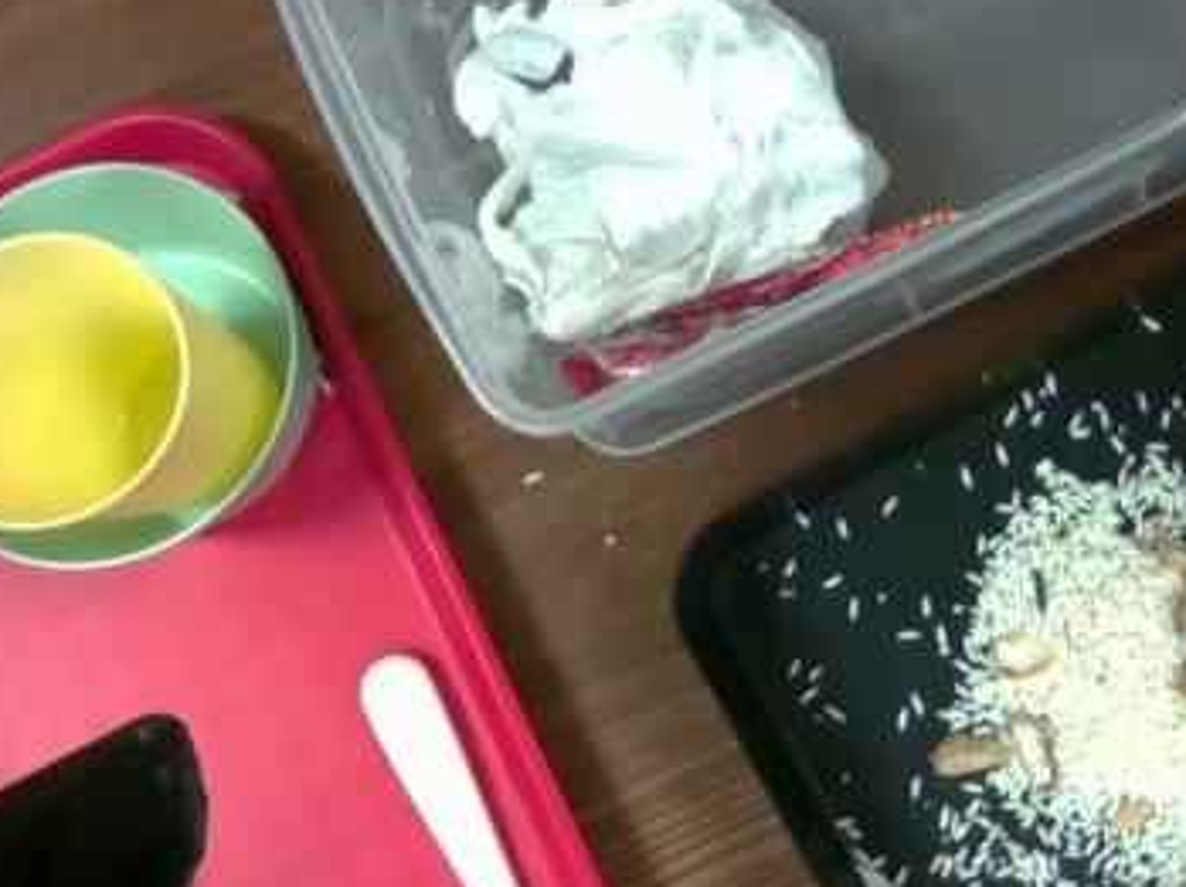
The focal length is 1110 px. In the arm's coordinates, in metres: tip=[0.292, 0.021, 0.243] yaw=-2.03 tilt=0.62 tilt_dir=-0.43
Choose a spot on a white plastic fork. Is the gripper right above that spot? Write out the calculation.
White plastic fork: pixel (416, 732)
Going straight down, the gripper lands at: (742, 637)
Error right in the picture ≈ -0.099 m
Error up in the picture ≈ -0.030 m
Picture right, in the arm's axes = (cos(yaw), sin(yaw)) = (cos(-2.03), sin(-2.03)) = (-0.443, -0.896)
Picture up, in the arm's axes = (-sin(yaw), cos(yaw)) = (0.896, -0.443)
Move = error right · picture right + error up · picture up = -0.099 · (-0.443, -0.896) + (-0.030) · (0.896, -0.443) = (0.017, 0.102) m
Goal = tip + move = (0.292, 0.021) + (0.017, 0.102) = (0.309, 0.123) m
Distance to move = √(0.017² + 0.102²) = 0.103 m
Lined up (within 0.02 m)? 0.103 ≥ 0.02, so no
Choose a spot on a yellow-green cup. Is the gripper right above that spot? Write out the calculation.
Yellow-green cup: pixel (83, 402)
Going straight down, the gripper lands at: (742, 637)
Error right in the picture ≈ -0.196 m
Error up in the picture ≈ 0.066 m
Picture right, in the arm's axes = (cos(yaw), sin(yaw)) = (cos(-2.03), sin(-2.03)) = (-0.443, -0.896)
Picture up, in the arm's axes = (-sin(yaw), cos(yaw)) = (0.896, -0.443)
Move = error right · picture right + error up · picture up = -0.196 · (-0.443, -0.896) + 0.066 · (0.896, -0.443) = (0.146, 0.146) m
Goal = tip + move = (0.292, 0.021) + (0.146, 0.146) = (0.438, 0.167) m
Distance to move = √(0.146² + 0.146²) = 0.206 m
Lined up (within 0.02 m)? 0.206 ≥ 0.02, so no
